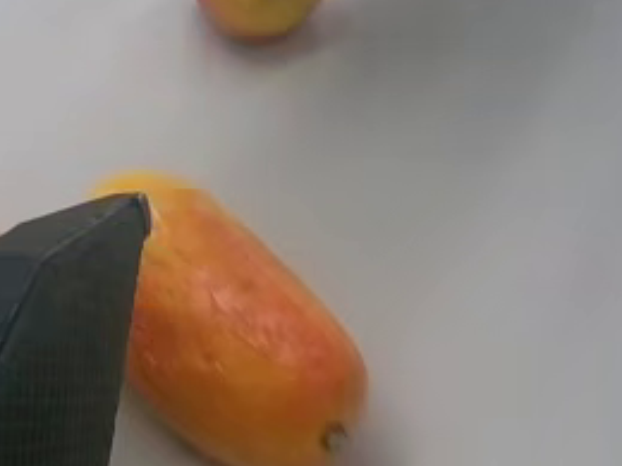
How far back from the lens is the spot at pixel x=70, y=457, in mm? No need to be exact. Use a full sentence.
Along the camera's viewing axis, the spot at pixel x=70, y=457 is 79 millimeters out.

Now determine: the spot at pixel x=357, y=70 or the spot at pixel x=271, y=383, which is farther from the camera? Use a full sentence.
Of the two, the spot at pixel x=357, y=70 and the spot at pixel x=271, y=383, the farther is the spot at pixel x=357, y=70.

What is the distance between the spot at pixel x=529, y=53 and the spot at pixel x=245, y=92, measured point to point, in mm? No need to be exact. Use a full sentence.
The spot at pixel x=529, y=53 and the spot at pixel x=245, y=92 sit about 109 millimeters from each other.

